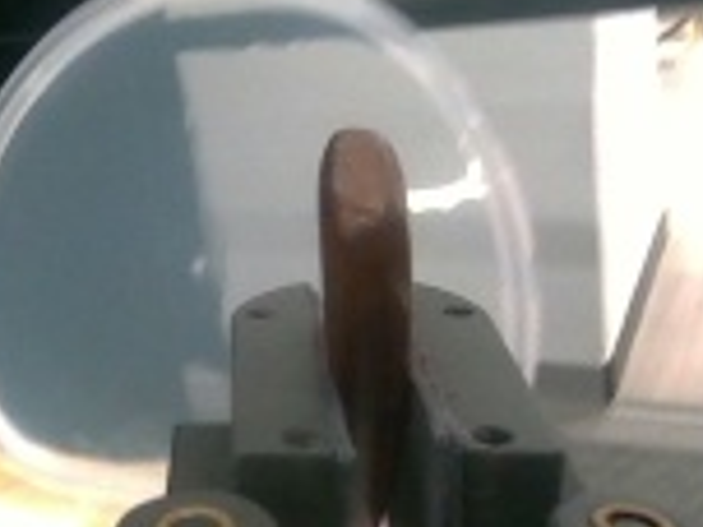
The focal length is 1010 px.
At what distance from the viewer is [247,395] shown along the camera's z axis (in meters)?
0.087

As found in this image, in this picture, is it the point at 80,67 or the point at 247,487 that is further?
the point at 80,67

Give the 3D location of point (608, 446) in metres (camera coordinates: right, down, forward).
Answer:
(0.429, 0.311, 1.726)

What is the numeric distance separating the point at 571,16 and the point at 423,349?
0.957 metres

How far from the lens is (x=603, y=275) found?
179.0cm

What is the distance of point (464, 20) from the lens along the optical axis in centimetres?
105.4

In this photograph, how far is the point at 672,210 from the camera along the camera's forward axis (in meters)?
2.682

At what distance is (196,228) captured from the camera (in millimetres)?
240

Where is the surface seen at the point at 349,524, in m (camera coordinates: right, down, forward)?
(0.000, 0.021, 0.080)

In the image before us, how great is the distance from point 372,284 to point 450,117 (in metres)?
0.121

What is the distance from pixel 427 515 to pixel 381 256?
2.3 centimetres

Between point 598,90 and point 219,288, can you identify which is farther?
point 598,90

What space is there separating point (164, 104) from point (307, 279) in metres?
0.057

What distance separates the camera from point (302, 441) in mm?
81

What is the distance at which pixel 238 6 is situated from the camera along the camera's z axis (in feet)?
0.758

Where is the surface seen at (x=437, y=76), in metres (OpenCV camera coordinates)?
(0.017, -0.038, 0.208)

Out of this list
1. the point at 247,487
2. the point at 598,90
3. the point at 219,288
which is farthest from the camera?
the point at 598,90

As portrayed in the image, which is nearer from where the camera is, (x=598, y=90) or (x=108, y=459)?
(x=108, y=459)

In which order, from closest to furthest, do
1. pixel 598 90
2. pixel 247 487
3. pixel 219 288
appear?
pixel 247 487 → pixel 219 288 → pixel 598 90

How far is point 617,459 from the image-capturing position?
168.6 centimetres

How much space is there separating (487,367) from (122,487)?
0.180 m

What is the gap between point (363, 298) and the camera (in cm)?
9.0

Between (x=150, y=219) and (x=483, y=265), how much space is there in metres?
0.089
